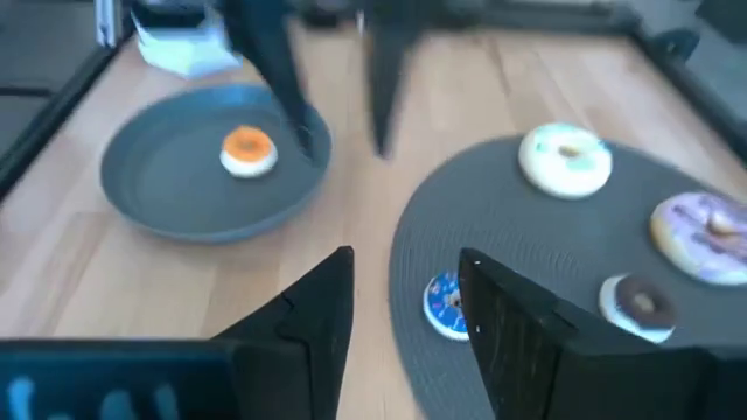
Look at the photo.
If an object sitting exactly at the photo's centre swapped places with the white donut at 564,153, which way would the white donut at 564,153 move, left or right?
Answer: left
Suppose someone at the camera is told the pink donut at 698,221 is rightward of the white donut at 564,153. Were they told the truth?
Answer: yes
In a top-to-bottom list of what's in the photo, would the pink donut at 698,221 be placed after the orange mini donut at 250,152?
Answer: yes
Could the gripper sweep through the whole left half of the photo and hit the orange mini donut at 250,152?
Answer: yes
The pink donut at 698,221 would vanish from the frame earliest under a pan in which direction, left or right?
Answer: left
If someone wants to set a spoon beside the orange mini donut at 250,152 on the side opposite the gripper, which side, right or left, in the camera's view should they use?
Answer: left
